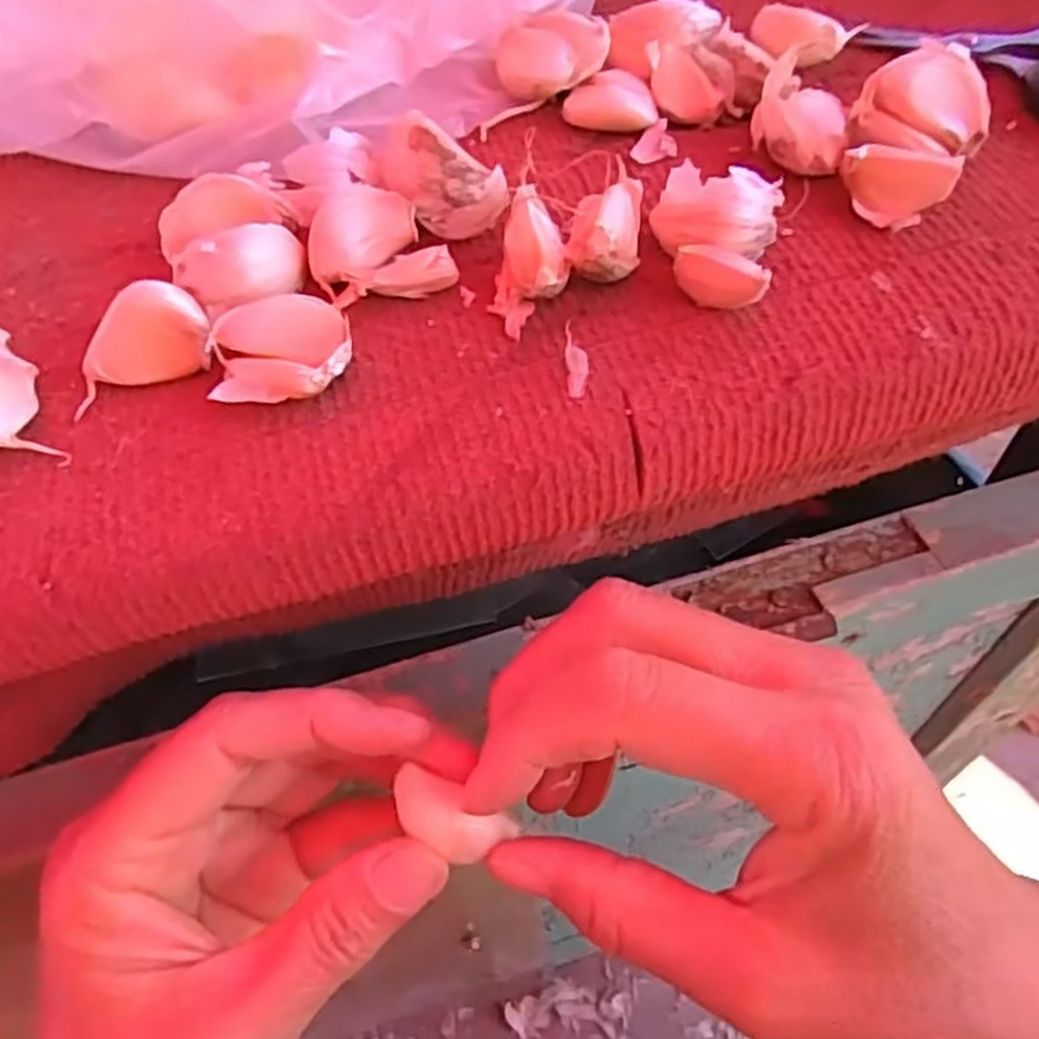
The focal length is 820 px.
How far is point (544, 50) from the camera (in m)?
0.245
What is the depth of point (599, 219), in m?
0.202
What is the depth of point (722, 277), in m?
0.199
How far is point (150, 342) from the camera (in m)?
0.193
